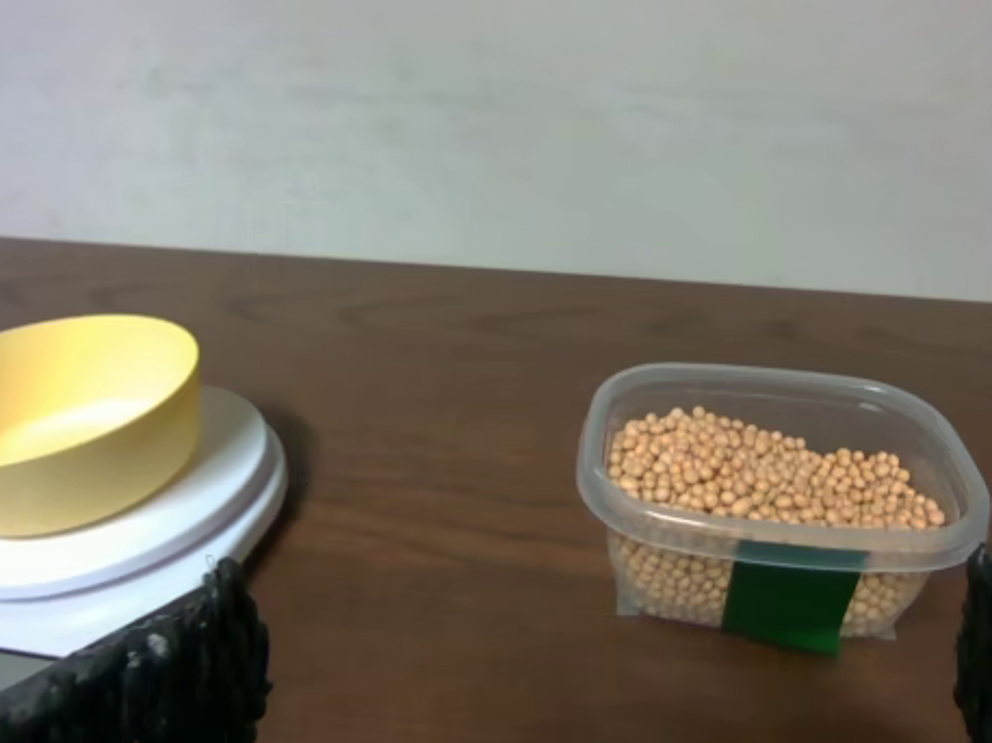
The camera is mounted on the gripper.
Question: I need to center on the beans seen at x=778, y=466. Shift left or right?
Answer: right

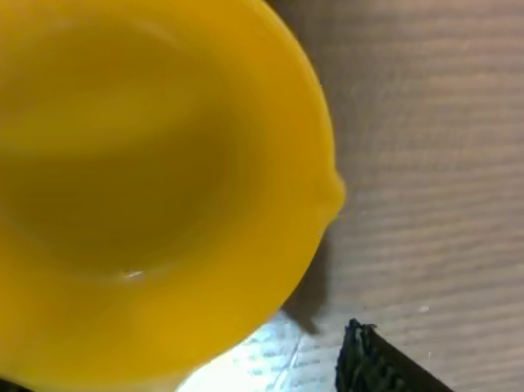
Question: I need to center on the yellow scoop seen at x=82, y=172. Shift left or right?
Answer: left

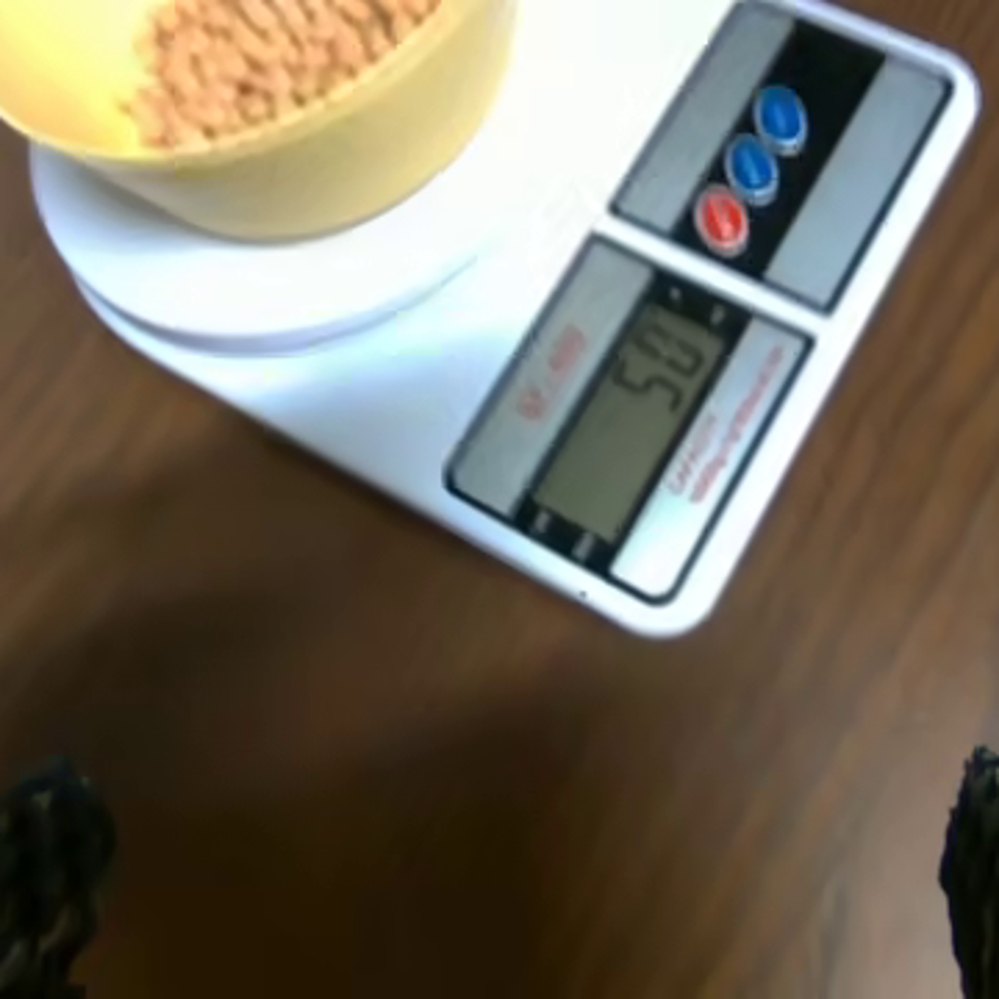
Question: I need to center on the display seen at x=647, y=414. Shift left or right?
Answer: right

